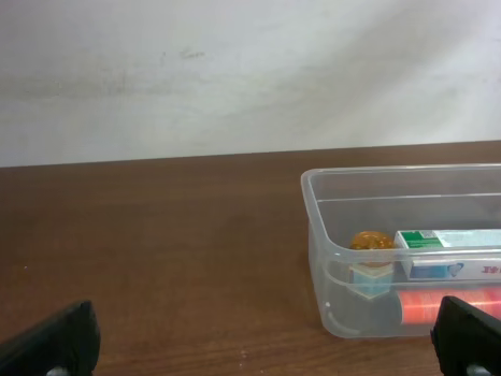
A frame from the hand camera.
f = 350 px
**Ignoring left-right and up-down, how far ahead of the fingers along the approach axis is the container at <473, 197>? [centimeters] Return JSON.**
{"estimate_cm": 25.9}

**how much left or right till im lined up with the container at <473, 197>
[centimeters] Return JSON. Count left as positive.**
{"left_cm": -21.5}

